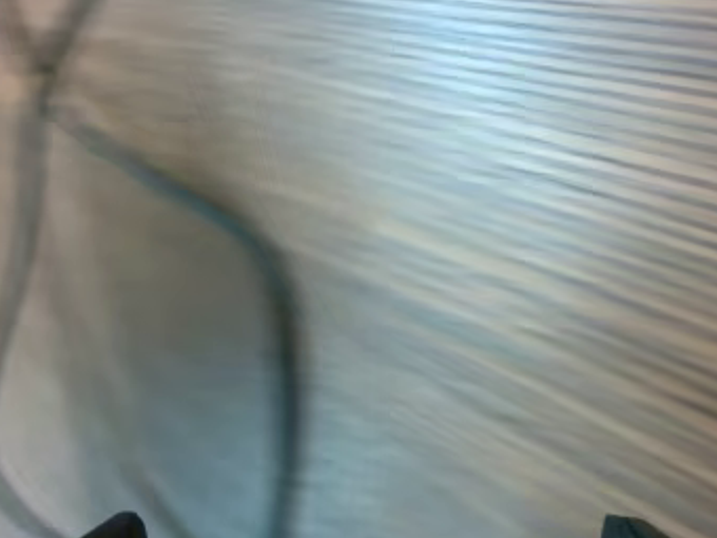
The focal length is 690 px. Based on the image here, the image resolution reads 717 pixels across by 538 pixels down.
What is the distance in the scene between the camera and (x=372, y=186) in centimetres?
15.0

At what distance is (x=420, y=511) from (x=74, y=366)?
0.473 feet

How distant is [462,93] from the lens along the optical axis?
0.136 metres

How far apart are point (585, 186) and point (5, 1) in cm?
24.3

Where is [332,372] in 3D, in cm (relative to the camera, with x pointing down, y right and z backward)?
(2.4, -0.6, -15.8)

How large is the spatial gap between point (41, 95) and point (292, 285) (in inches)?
5.58

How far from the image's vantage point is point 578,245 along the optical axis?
0.120 metres

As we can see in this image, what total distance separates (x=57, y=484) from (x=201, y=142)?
0.455ft

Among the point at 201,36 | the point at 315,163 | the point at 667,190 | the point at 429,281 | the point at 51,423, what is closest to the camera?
the point at 667,190

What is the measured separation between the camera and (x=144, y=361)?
0.207 metres

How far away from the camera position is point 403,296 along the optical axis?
0.145 metres

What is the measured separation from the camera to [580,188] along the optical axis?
0.120 meters

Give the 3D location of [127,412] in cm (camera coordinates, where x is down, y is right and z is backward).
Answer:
(4.5, -7.1, -21.3)

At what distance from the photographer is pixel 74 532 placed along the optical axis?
23.5 centimetres

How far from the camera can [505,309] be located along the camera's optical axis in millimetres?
129

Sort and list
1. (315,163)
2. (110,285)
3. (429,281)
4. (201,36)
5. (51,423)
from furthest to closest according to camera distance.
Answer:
(51,423) → (110,285) → (201,36) → (315,163) → (429,281)

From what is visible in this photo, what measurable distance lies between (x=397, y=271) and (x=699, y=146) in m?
0.063

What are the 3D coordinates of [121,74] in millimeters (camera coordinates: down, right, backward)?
(-59, -72, -214)

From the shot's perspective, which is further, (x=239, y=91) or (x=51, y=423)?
(x=51, y=423)

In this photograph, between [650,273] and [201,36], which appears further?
[201,36]

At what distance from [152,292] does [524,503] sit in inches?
4.96

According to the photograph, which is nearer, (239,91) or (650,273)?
(650,273)

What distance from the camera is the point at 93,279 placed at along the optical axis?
0.225 meters
